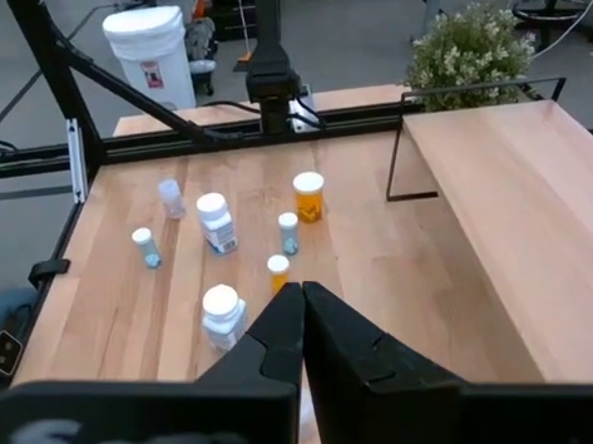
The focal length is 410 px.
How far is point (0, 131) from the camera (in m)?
2.77
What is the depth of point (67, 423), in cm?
3.6
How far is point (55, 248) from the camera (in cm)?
65.5
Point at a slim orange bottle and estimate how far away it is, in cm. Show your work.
Position in the image: (306, 182)
Edges: (308, 172), (308, 222)
Size in pixels = 222 − 172 = 50 px
Actual size ≈ 7.7 cm
Depth = focal length × actual size / size in pixels = 410 × 7.7 / 50 = 63.1 cm
